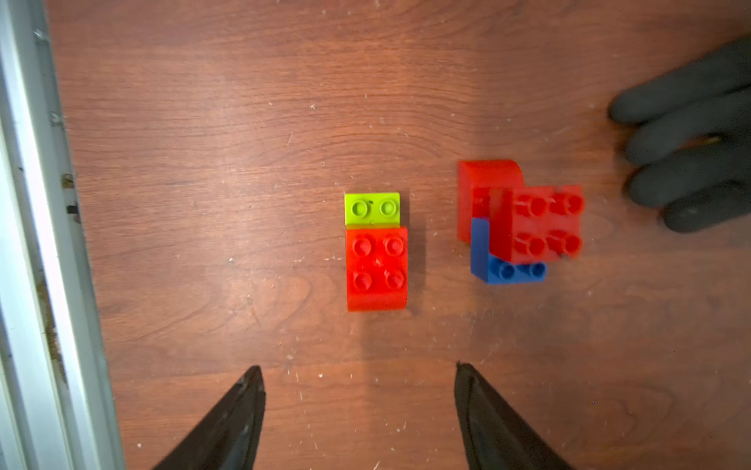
> Which gripper side, left or right, should face the blue brick located at (496, 271) for a sideways push, as the camera sees it?
Right.
> If horizontal pixel positions are counted from the image's right edge, is the blue brick located at (496, 271)'s value smaller or larger than the gripper's?
Smaller.
